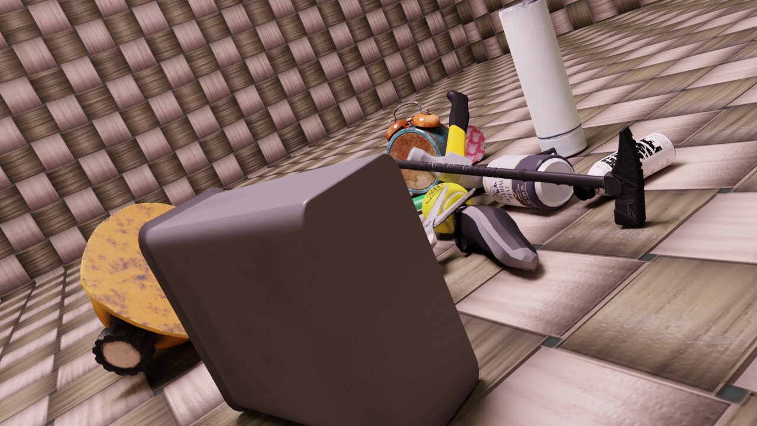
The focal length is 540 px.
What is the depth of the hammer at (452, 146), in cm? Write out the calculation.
Edges: (451, 90), (451, 182)
Actual size across the line of sight: about 14.3 cm
Apparent size = 182 - 90 = 92 px
Depth = focal length * actual size / apparent size = 540 * 14.3 / 92 = 83.9 cm
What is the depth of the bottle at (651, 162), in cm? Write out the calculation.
Edges: (576, 193), (671, 141)
Actual size across the line of sight: about 12.0 cm
Apparent size = sqrt((671 - 576)^2 + (193 - 141)^2) = 108 px
Depth = focal length * actual size / apparent size = 540 * 12.0 / 108 = 60.0 cm
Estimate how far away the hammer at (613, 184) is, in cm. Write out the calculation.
Edges: (400, 168), (632, 135)
Actual size across the line of sight: about 26.1 cm
Apparent size = sqrt((632 - 400)^2 + (168 - 135)^2) = 234 px
Depth = focal length * actual size / apparent size = 540 * 26.1 / 234 = 60.2 cm
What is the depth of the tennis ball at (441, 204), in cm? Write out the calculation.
Edges: (453, 183), (436, 233)
Actual size across the line of sight: about 6.9 cm
Apparent size = sqrt((453 - 436)^2 + (233 - 183)^2) = 53 px
Depth = focal length * actual size / apparent size = 540 * 6.9 / 53 = 70.3 cm
